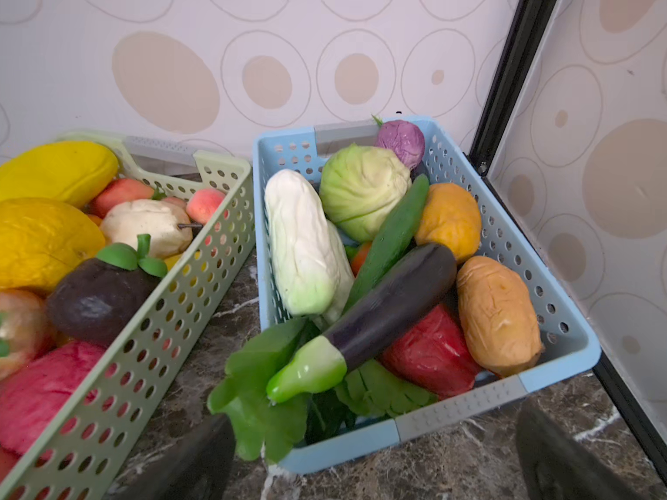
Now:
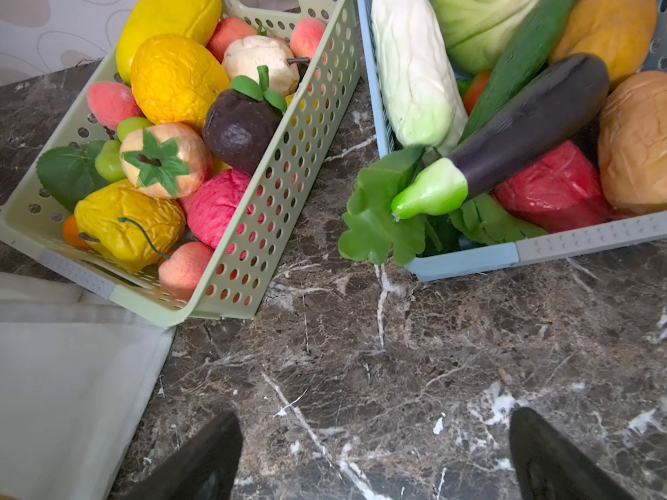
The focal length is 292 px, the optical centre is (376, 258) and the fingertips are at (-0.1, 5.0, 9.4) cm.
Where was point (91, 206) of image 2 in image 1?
out of view
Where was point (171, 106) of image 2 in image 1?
[11, 271]
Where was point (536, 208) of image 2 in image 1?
[416, 370]
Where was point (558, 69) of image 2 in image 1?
[416, 254]
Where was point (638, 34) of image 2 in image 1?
[470, 228]
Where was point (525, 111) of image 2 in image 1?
[391, 291]
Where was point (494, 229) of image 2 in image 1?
[380, 397]
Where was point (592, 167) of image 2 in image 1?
[457, 329]
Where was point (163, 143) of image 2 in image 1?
out of view
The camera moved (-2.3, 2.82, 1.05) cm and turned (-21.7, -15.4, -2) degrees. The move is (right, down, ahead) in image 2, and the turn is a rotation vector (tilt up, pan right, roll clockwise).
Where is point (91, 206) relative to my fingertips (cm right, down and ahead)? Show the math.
Match in image 1: out of view, so can't triangulate
Depth by eye: about 21.7 cm
Right of the camera: about -21.3 cm
Down from the camera: about -3.6 cm
From the fingertips = (right, down, depth) - fingertips = (-21.3, -3.6, 21.7) - (-0.1, 5.0, 9.4) = (-21.2, -8.6, 12.3) cm
Would the fingertips close on that exact spot? no
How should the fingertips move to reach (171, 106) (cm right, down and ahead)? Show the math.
Match in image 1: (11, 271)
Lens distortion: small, but non-square pixels can throw off triangulation
Depth by eye: about 22.7 cm
Right of the camera: about -16.0 cm
Down from the camera: about -11.1 cm
From the fingertips = (right, down, depth) - fingertips = (-16.0, -11.1, 22.7) - (-0.1, 5.0, 9.4) = (-15.9, -16.1, 13.3) cm
Would the fingertips close on that exact spot? no
